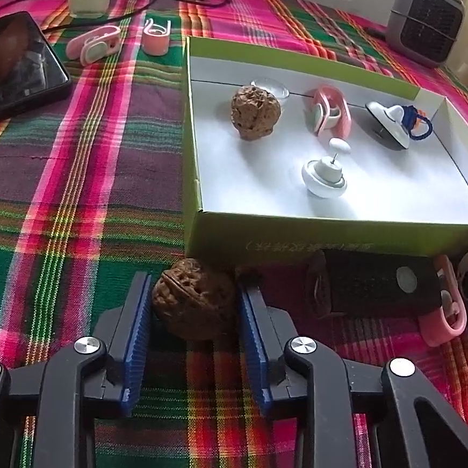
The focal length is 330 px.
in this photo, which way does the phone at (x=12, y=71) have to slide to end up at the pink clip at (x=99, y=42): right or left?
right
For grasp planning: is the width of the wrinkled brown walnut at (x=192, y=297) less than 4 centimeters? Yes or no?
yes
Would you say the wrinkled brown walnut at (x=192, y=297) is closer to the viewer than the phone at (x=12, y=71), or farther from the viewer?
closer
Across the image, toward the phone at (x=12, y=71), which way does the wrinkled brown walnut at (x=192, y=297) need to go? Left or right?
left
